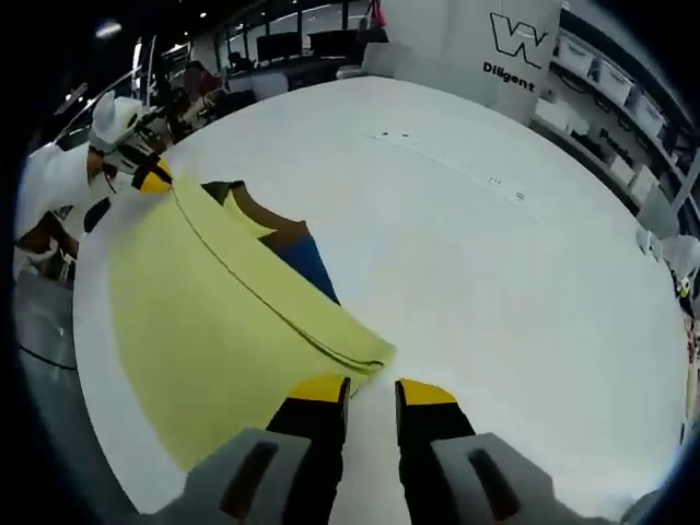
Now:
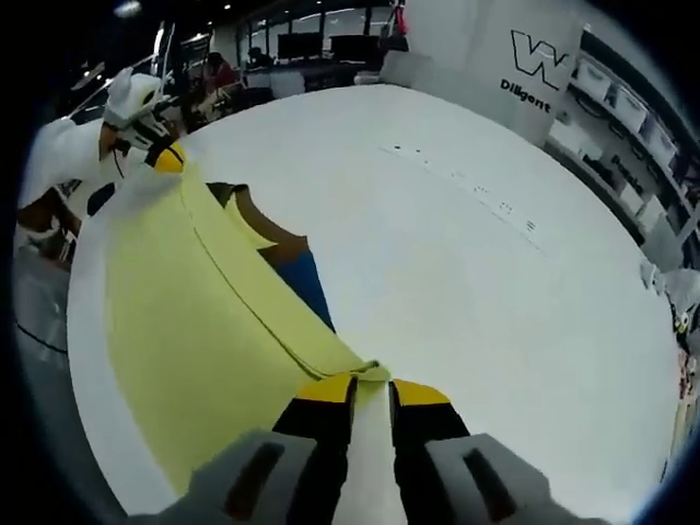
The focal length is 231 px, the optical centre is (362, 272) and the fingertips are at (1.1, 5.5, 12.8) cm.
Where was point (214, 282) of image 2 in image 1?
[218, 276]
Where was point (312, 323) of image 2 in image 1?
[316, 300]
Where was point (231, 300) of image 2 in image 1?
[237, 290]
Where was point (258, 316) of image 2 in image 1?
[266, 301]
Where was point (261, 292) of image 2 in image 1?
[265, 276]
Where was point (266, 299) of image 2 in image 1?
[270, 282]
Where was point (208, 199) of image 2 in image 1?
[205, 199]
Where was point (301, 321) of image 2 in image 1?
[305, 299]
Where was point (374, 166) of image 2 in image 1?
[363, 153]
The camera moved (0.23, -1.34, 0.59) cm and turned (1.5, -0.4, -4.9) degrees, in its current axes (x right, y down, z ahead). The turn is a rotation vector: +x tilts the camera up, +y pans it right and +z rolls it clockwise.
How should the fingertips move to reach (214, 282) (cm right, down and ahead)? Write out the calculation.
In image 1: (218, 276)
Lens distortion: too large to triangulate
Estimated depth ≈ 16.7 cm
Right of the camera ≈ -12.5 cm
Down from the camera ≈ 0.8 cm
From the fingertips = (right, down, depth) - fingertips = (-12.5, 0.8, 16.7) - (1.1, 5.5, 12.8) = (-13.6, -4.7, 3.9) cm
Between the fingers? no
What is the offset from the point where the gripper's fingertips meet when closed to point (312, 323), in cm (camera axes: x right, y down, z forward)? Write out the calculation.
In image 1: (316, 300)
Lens distortion: small
Without the rotation = (316, 300) rotated by (-1.5, 0.4, 4.9) degrees = (315, 302)
Parallax in y = 302 - 323 = -21 px
Pixels from centre = 302 - 272 = 30 px
Depth = (focal length · move down - pixels from centre · move ahead) / parallax = (231 · (-1.34) - 30 · 0.59) / (-21) = (-309.54 - 17.7) / (-21) = -327.24 / (-21) = 15.6 cm
Right of the camera = (x - centre x) · depth / focal length = (312 - 362) · 15.6 / 231 = -3.4 cm
Down from the camera = (y - centre y) · depth / focal length = (323 - 272) · 15.6 / 231 = 3.4 cm
From the fingertips = (right, down, depth) - fingertips = (-3.4, 3.4, 15.6) - (1.1, 5.5, 12.8) = (-4.5, -2.1, 2.8) cm
Between the fingers? no
